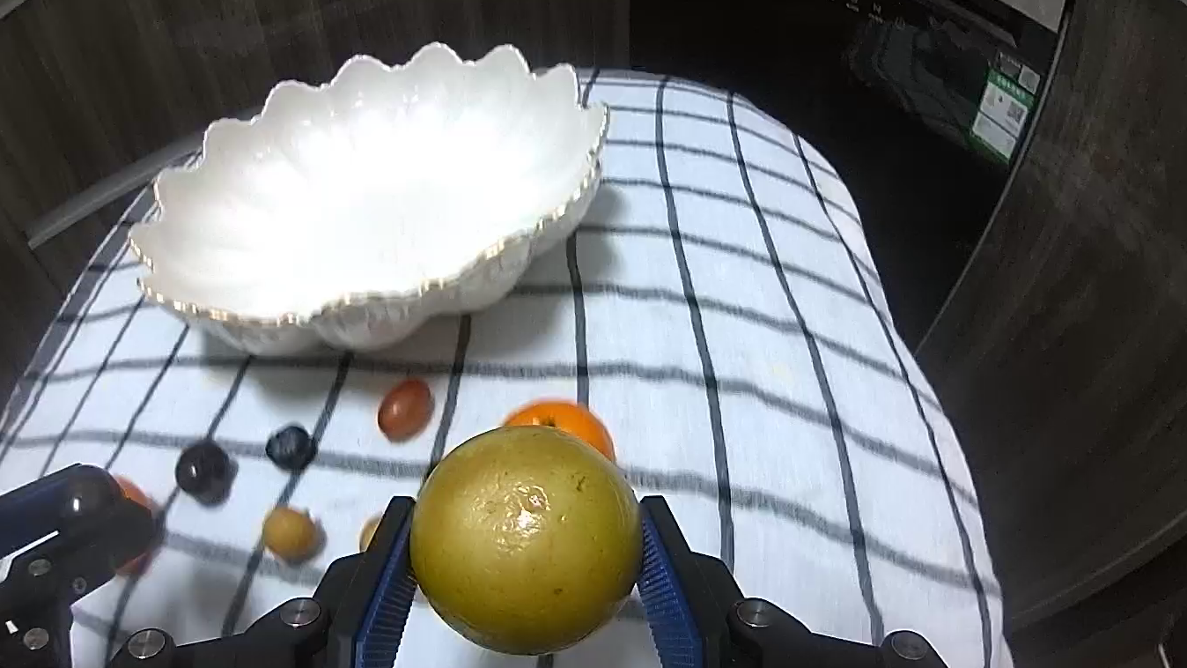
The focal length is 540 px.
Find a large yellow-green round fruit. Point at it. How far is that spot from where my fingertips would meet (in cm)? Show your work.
Where the fingertips would meet: at (530, 513), depth ≈ 12.9 cm
Large yellow-green round fruit: at (527, 541), depth ≈ 8.6 cm
Ahead = object depth − fingertip depth = 8.6 − 12.9 = -4.3 cm
Right of the fingertips ≈ -0.1 cm
Down from the fingertips ≈ -0.7 cm
Total distance = √(ahead² + right² + down²) = √((-4.3)² + (-0.1)² + (-0.7)²) = 4.4 cm
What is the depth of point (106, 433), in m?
0.242
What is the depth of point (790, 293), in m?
0.261
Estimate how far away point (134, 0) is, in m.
0.416
